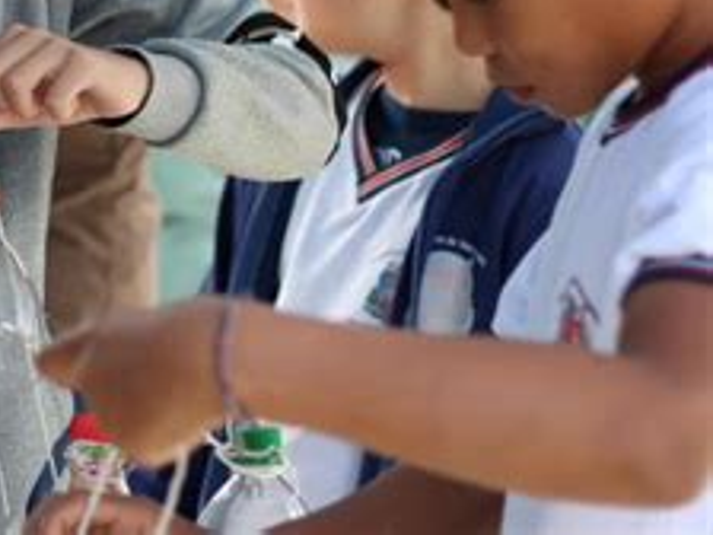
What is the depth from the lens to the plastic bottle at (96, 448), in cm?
404.6
